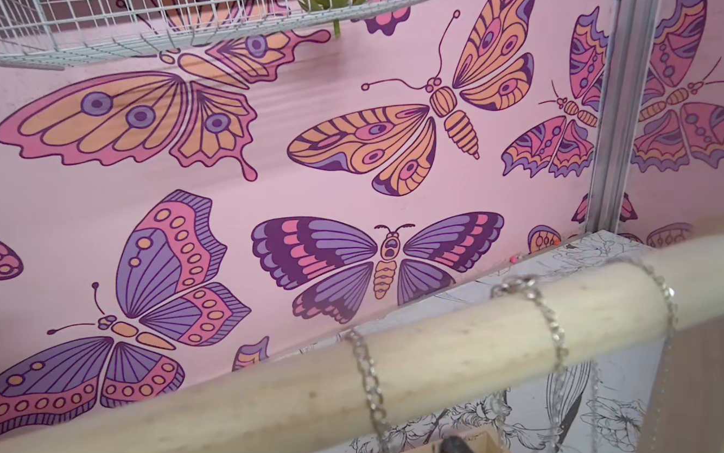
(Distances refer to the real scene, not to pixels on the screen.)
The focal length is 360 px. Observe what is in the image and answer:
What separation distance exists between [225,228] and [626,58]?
0.592 metres

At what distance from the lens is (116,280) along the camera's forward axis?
1.212 feet

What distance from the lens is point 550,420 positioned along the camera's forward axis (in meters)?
0.330

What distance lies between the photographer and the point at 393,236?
0.503 m

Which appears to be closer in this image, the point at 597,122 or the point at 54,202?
the point at 54,202

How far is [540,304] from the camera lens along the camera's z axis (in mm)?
79

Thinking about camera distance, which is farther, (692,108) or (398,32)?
(692,108)

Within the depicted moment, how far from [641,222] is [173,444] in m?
0.735

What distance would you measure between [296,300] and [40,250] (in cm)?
26.8

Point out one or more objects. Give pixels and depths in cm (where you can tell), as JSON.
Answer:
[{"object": "bar", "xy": [178, 436], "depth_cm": 6.2}, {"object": "necklace", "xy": [371, 382]}]

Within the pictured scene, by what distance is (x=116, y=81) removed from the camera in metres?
0.332

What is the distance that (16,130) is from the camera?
311 millimetres

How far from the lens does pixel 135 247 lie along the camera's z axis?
14.56 inches

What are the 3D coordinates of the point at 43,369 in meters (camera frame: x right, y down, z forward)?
(-0.335, 0.141, 0.359)

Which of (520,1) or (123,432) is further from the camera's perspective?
(520,1)

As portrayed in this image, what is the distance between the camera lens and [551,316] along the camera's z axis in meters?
0.078

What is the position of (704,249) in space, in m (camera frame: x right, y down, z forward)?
(0.080, 0.005, 0.090)

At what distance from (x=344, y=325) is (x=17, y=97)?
16.18 inches
